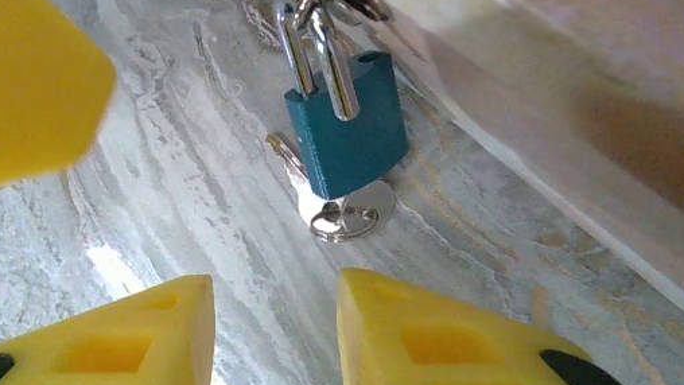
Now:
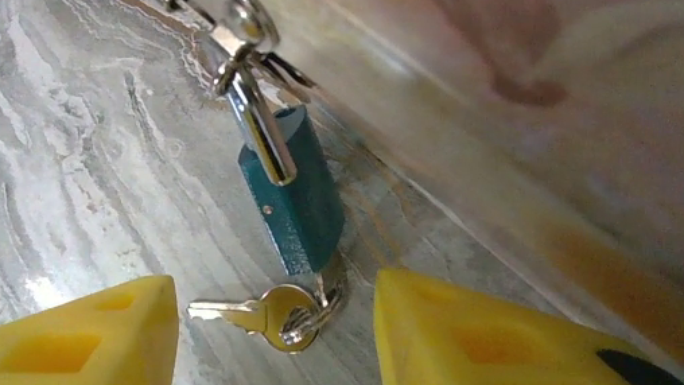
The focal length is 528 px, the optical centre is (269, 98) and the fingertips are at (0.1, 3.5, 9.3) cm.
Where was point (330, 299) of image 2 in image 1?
[367, 219]
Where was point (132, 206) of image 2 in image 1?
[197, 138]
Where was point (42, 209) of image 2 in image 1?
[119, 140]
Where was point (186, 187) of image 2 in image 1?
[245, 122]
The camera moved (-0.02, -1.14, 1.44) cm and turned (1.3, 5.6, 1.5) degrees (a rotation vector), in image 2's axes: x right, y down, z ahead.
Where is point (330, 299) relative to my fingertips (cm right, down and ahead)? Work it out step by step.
In image 1: (367, 219)
Lens distortion: small
Corrected for the turn = (367, 219) rotated by (-1.3, -5.6, -1.5) degrees = (318, 228)
Parallax in y = 228 - 299 = -71 px
Pixels from centre = 228 - 98 = 130 px
Depth = (focal length × move down - pixels from centre × move ahead) / parallax = (528 × (-1.14) - 130 × 1.44) / (-71) = (-601.92 - 187.2) / (-71) = -789.12 / (-71) = 11.1 cm
Right of the camera = (x - centre x) × depth / focal length = (330 - 269) × 11.1 / 528 = 1.3 cm
Down from the camera = (y - centre y) × depth / focal length = (299 - 98) × 11.1 / 528 = 4.2 cm
Offset = (right, down, depth) - fingertips = (1.3, 4.2, 11.1) - (0.1, 3.5, 9.3) = (1.2, 0.7, 1.8) cm
Between the fingers? maybe
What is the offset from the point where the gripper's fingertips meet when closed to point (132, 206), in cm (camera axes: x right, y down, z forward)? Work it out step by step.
In image 1: (197, 138)
Lens distortion: small
Corrected for the turn = (197, 138) rotated by (-1.3, -5.6, -1.5) degrees = (145, 154)
Parallax in y = 154 - 206 = -52 px
Pixels from centre = 154 - 98 = 56 px
Depth = (focal length × move down - pixels from centre × move ahead) / parallax = (528 × (-1.14) - 56 × 1.44) / (-52) = (-601.92 - 80.64) / (-52) = -682.56 / (-52) = 13.1 cm
Right of the camera = (x - centre x) × depth / focal length = (132 - 269) × 13.1 / 528 = -3.4 cm
Down from the camera = (y - centre y) × depth / focal length = (206 - 98) × 13.1 / 528 = 2.7 cm
Offset = (right, down, depth) - fingertips = (-3.4, 2.7, 13.1) - (0.1, 3.5, 9.3) = (-3.5, -0.8, 3.8) cm
Between the fingers? no
